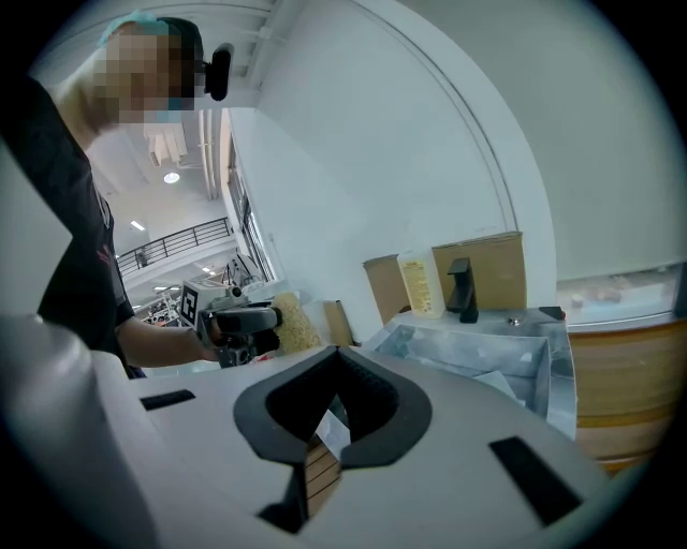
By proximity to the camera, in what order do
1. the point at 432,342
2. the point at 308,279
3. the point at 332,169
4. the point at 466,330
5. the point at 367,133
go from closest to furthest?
1. the point at 466,330
2. the point at 432,342
3. the point at 367,133
4. the point at 332,169
5. the point at 308,279

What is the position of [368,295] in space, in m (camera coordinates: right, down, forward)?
(0.146, 0.144, 0.849)

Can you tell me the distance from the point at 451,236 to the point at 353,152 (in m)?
0.51

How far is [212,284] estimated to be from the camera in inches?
9.43

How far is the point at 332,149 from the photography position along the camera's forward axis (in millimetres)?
678

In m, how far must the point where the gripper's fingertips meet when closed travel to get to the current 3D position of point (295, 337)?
0.11

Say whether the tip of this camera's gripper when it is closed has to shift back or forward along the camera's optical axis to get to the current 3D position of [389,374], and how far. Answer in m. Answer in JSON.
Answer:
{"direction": "back", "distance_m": 0.037}

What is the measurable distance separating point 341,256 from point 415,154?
616 millimetres

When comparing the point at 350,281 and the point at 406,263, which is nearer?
the point at 406,263

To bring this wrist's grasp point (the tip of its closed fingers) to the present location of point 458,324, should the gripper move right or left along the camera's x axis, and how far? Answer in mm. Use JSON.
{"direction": "right", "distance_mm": 335}

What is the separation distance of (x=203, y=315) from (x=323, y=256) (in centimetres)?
89.4

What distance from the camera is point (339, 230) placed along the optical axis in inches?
33.33

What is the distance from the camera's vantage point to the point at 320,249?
106.0cm

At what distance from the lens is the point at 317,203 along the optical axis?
91.5 cm

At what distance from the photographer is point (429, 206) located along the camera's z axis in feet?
1.53

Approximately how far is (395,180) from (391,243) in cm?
24.3

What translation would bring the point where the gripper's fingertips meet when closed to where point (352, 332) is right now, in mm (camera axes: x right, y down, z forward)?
(89, 416, 1019)

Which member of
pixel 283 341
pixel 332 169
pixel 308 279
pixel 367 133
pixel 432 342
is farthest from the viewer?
pixel 308 279

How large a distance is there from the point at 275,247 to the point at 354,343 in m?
1.37

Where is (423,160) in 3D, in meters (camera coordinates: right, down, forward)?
(0.258, -0.341, 0.421)

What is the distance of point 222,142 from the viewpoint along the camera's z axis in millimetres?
3141

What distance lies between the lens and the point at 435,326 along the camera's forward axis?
42.0 cm

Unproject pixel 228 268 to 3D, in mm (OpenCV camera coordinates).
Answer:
(-1134, 1, 1427)

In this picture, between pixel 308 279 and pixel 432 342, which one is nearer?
pixel 432 342

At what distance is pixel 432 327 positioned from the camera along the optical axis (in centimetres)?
42.3

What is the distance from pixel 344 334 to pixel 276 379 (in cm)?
113.8
